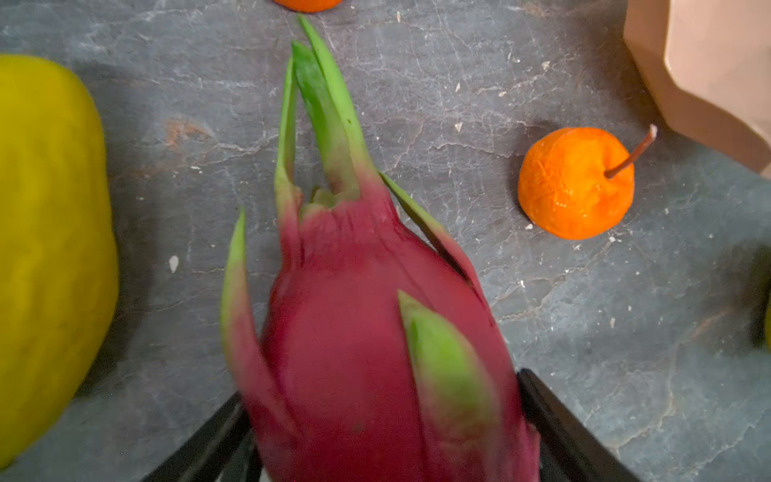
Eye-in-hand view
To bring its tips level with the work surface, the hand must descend 4.9 cm.
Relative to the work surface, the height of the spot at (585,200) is 3.8 cm.
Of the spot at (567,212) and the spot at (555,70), the spot at (555,70) is lower.
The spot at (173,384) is 0.0 cm above the work surface.
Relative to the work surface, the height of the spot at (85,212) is 2.4 cm.
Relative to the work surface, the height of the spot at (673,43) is 5.6 cm.
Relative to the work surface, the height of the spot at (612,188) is 4.2 cm.
